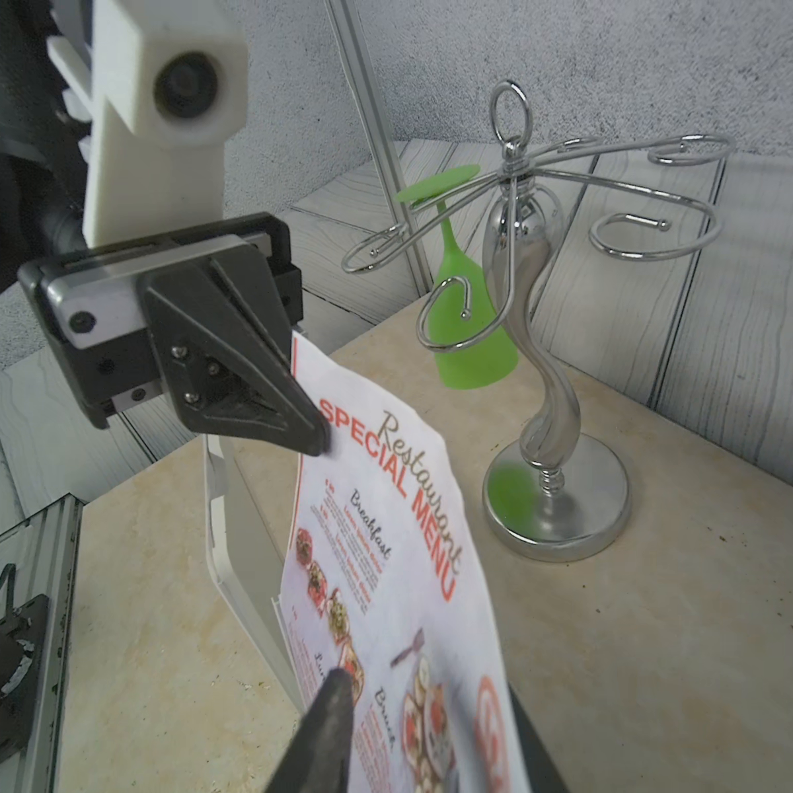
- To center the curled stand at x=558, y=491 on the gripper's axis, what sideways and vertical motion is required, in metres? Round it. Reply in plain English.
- Move the gripper 0.14 meters to the right and 0.17 meters down.
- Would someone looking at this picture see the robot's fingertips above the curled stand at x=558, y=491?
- No.
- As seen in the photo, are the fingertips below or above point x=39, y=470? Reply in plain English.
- The fingertips appear below point x=39, y=470 in the photo.
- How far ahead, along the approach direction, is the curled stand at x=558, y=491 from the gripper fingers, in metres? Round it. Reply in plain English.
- It's 0.31 meters.
